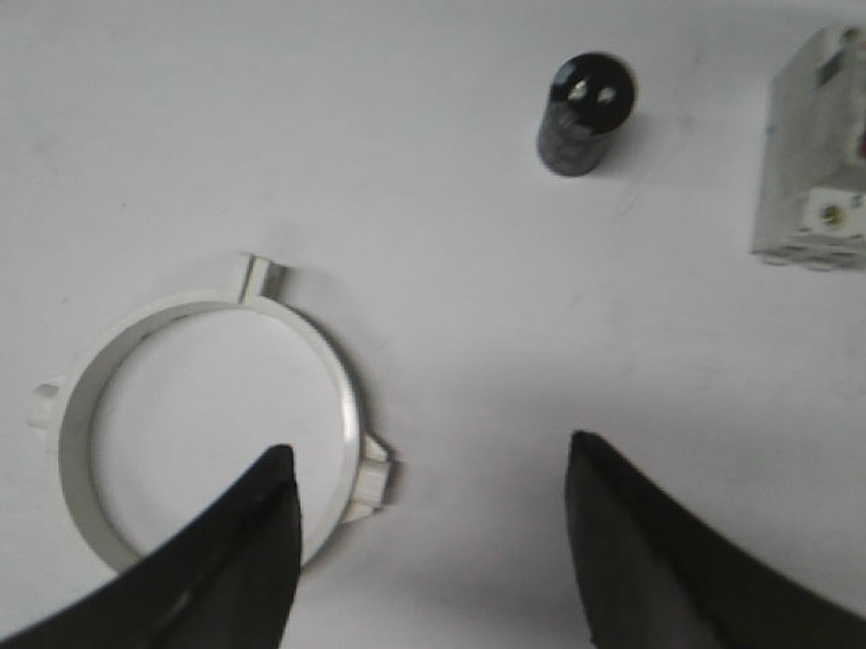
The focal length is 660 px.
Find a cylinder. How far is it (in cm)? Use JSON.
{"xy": [586, 111], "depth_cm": 23.5}
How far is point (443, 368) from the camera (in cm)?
27.2
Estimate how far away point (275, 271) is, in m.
0.27
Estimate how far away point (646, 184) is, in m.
0.28
